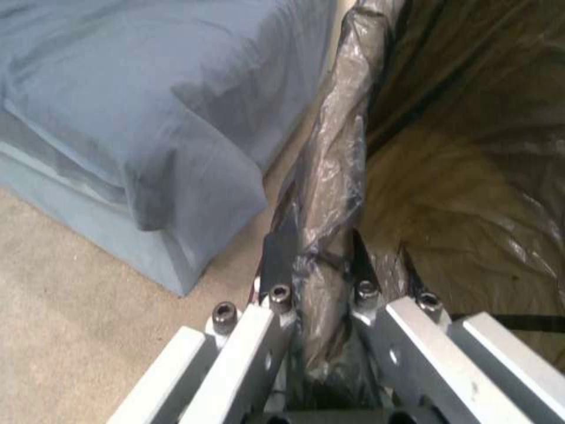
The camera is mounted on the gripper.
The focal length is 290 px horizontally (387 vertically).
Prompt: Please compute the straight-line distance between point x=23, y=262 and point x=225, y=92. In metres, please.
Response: about 0.508 metres

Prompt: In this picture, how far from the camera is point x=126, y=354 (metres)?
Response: about 0.479 metres

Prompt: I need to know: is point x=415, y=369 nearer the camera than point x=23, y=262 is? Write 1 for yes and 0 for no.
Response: 1

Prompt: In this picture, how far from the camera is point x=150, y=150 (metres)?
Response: about 0.327 metres

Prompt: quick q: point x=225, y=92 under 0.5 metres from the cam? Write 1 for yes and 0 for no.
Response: 1

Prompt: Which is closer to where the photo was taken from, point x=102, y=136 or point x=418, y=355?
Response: point x=418, y=355

